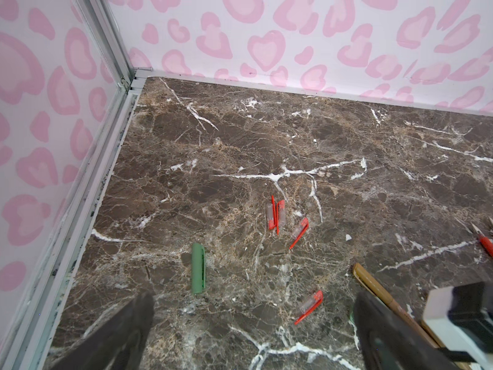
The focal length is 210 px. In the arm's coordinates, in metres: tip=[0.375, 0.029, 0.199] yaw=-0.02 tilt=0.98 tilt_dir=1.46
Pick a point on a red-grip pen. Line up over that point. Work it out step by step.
Red-grip pen: pixel (483, 239)
Where the gripper would land: (235, 304)
Gap right in the image ≈ 0.398 m
Gap up in the image ≈ 0.084 m
Image right, in the arm's axes = (cos(yaw), sin(yaw)) = (cos(-0.02), sin(-0.02)) = (1.000, -0.020)
Image up, in the arm's axes = (-sin(yaw), cos(yaw)) = (0.020, 1.000)
Move = gap right · image right + gap up · image up = 0.398 · (1.000, -0.020) + 0.084 · (0.020, 1.000) = (0.400, 0.076) m
Target = tip + move = (0.375, 0.029) + (0.400, 0.076) = (0.775, 0.105) m
Distance to move = √(0.400² + 0.076²) = 0.407 m
Lined up before moving (within 0.02 m)? 0.407 ≥ 0.02, so no
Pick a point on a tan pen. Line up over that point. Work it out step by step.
Tan pen: pixel (362, 275)
Where the gripper would land: (235, 304)
Gap right in the image ≈ 0.172 m
Gap up in the image ≈ 0.031 m
Image right, in the arm's axes = (cos(yaw), sin(yaw)) = (cos(-0.02), sin(-0.02)) = (1.000, -0.020)
Image up, in the arm's axes = (-sin(yaw), cos(yaw)) = (0.020, 1.000)
Move = gap right · image right + gap up · image up = 0.172 · (1.000, -0.020) + 0.031 · (0.020, 1.000) = (0.173, 0.028) m
Target = tip + move = (0.375, 0.029) + (0.173, 0.028) = (0.548, 0.057) m
Distance to move = √(0.173² + 0.028²) = 0.175 m
Lined up before moving (within 0.02 m)? 0.175 ≥ 0.02, so no
